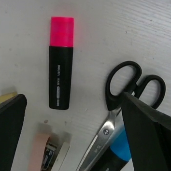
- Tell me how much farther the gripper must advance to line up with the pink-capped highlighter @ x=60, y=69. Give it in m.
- 0.058 m in the pointing direction.
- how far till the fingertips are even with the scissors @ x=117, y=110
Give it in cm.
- Around 2.6 cm forward.
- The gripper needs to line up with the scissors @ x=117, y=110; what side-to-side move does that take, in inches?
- Something like 1.9 in right.
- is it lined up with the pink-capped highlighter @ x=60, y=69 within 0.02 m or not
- No.
